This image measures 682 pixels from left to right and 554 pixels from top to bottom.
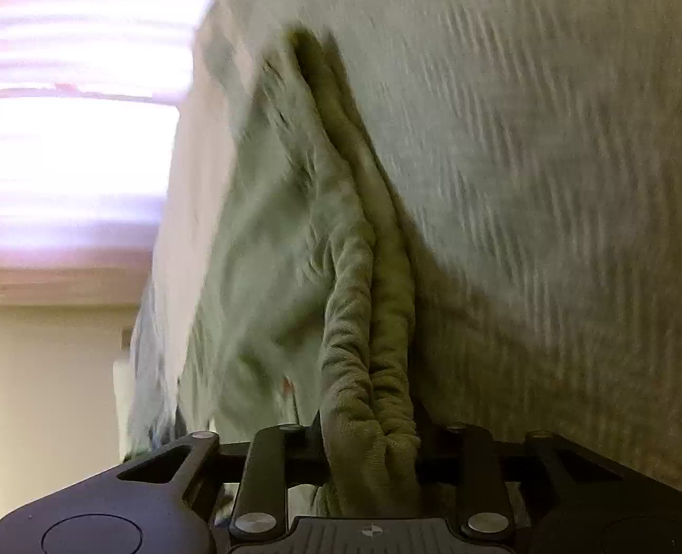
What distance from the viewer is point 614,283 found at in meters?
0.09

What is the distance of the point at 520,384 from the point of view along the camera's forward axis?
0.12 meters

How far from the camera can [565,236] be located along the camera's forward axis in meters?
0.10

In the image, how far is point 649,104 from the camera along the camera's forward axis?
0.248 ft

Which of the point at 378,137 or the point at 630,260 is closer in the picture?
the point at 630,260

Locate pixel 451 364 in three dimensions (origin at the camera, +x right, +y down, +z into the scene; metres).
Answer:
(0.041, 0.032, 0.143)

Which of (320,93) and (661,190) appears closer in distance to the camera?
(661,190)

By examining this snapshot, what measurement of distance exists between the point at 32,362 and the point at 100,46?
178.5cm

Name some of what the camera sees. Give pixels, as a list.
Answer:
- pants [366,371]

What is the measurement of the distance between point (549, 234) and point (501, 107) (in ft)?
0.15

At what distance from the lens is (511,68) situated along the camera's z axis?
0.11 m

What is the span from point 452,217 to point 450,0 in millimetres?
94

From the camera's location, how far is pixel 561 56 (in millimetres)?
96

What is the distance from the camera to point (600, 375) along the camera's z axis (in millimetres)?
94

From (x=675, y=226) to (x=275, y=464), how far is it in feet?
0.37

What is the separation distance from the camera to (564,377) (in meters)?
0.10

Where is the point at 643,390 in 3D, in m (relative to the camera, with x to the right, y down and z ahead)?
(0.081, 0.029, 0.082)

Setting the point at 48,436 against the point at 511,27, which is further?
the point at 48,436
